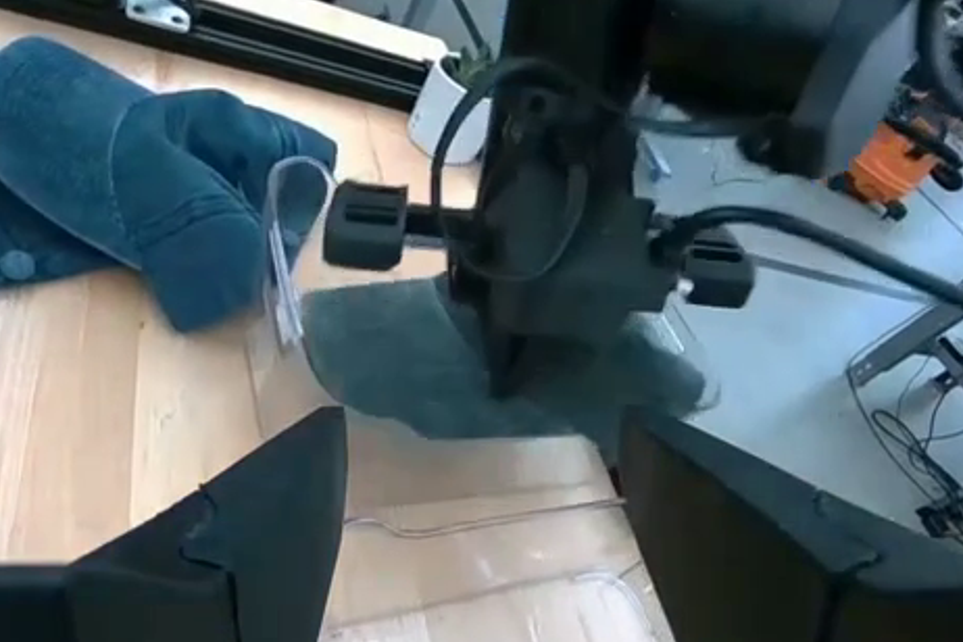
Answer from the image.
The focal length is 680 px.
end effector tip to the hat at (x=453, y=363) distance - 23.2 centimeters.
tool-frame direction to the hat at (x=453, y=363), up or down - Down.
